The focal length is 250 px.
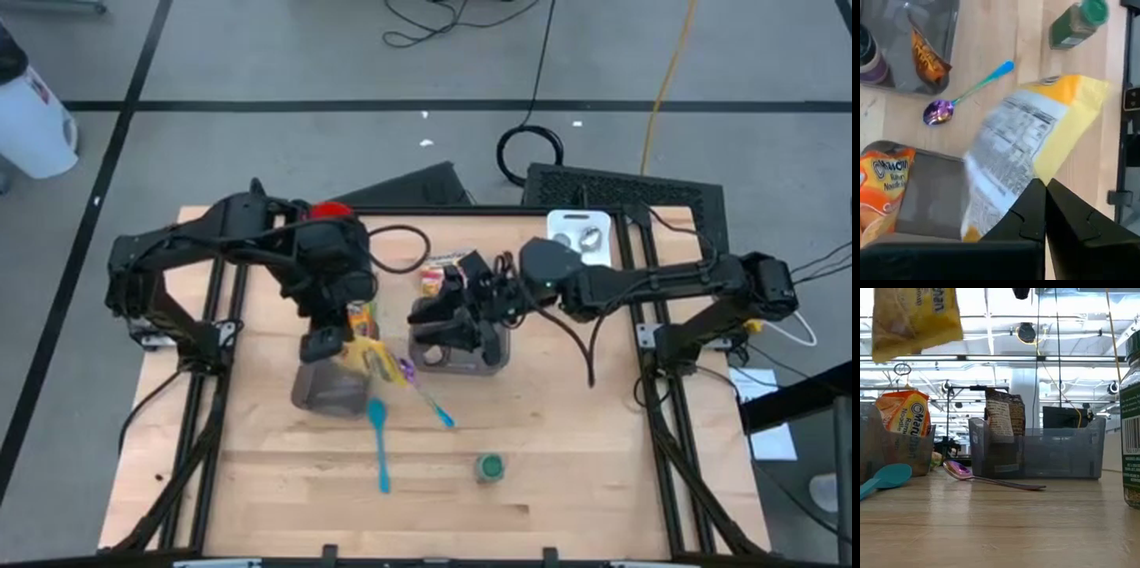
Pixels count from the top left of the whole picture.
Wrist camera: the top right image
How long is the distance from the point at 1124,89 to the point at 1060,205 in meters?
0.47

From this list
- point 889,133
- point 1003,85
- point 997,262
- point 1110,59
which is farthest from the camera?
point 1110,59

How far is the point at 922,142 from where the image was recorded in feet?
1.25

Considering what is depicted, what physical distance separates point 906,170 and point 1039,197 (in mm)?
289

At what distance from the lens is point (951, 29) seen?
0.39 m

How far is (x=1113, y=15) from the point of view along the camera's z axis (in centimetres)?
47.6

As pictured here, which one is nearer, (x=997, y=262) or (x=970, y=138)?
(x=997, y=262)

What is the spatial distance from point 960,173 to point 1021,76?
0.19 m

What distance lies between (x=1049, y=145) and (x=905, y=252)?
8.2 cm

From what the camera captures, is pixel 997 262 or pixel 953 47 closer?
pixel 997 262

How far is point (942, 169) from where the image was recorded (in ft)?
1.27

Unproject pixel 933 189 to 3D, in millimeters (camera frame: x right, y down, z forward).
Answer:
(-98, 74, 382)

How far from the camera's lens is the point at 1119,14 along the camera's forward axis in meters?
0.48

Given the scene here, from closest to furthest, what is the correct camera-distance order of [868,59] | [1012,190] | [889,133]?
[1012,190] → [868,59] → [889,133]

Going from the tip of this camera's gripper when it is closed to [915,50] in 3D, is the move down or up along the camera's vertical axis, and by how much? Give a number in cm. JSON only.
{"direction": "up", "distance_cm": 12.6}

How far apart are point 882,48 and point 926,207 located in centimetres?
23.6

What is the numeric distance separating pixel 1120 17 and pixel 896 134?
0.46m

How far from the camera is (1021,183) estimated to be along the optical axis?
4.43 inches

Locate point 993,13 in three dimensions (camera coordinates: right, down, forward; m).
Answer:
(-0.010, -0.205, 0.411)

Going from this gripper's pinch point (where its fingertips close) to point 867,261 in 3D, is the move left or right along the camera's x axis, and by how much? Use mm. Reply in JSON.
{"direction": "left", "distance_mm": 37}

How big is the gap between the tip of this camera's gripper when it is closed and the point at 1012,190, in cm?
1.4

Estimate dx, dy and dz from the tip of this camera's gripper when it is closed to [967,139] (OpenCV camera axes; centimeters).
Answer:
(-6.9, -2.1, 29.0)

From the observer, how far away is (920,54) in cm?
29.5

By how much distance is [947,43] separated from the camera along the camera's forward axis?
1.283ft

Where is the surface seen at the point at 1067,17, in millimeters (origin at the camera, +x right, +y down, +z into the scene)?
(101, -183, 370)

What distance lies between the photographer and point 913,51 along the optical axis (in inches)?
12.13

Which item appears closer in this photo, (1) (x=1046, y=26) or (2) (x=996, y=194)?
(2) (x=996, y=194)
